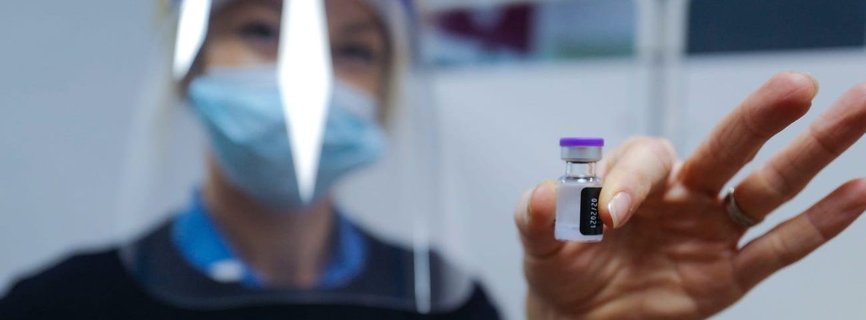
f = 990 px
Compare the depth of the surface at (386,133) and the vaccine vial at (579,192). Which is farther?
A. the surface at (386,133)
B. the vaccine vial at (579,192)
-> A
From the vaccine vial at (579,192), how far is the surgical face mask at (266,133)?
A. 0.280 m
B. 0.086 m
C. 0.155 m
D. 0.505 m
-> A
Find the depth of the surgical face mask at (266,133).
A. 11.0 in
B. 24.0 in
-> B
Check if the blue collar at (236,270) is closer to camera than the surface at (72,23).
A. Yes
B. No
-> A
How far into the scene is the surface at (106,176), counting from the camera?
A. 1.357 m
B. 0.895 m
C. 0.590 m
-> B
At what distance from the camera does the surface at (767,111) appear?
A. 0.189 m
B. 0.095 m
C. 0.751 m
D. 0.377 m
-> D
